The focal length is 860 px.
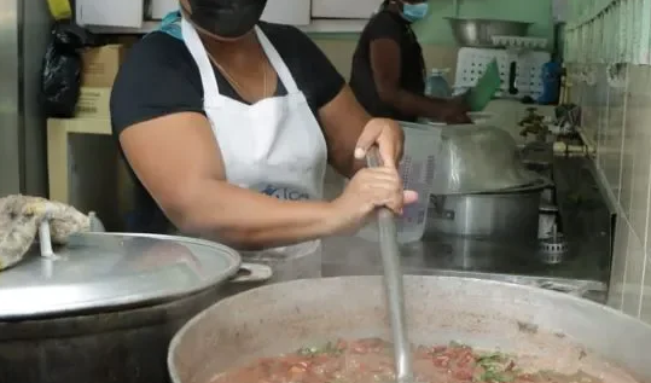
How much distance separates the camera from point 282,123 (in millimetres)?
1657

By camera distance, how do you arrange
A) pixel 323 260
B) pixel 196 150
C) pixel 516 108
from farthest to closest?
pixel 516 108 → pixel 323 260 → pixel 196 150

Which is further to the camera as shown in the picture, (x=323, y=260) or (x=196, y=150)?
(x=323, y=260)

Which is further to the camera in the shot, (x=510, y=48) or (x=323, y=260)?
(x=510, y=48)

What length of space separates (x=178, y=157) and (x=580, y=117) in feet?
6.18

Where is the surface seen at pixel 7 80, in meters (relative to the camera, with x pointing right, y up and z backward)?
(-1.63, 0.57, -4.44)

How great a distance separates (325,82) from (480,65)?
250cm

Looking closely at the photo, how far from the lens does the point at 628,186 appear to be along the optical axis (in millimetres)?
1416

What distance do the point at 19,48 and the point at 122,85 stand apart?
317 cm

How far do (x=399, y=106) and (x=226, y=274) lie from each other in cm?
233

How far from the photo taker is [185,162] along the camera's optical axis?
1.44m

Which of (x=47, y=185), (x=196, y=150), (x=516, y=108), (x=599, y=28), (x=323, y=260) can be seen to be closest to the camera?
(x=196, y=150)

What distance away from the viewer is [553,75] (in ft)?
13.6

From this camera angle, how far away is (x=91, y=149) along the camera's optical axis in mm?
4851

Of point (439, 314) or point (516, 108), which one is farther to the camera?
point (516, 108)

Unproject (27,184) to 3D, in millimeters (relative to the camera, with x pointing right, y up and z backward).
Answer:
(-1606, 39, -4655)

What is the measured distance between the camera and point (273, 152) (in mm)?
1635

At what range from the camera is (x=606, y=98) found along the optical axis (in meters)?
1.93

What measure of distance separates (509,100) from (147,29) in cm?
209

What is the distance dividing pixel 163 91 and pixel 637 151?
796 millimetres

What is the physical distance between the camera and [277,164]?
1.65 m

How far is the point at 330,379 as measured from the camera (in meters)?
0.99

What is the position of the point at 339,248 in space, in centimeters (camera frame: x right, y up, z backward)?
(3, -12, -184)
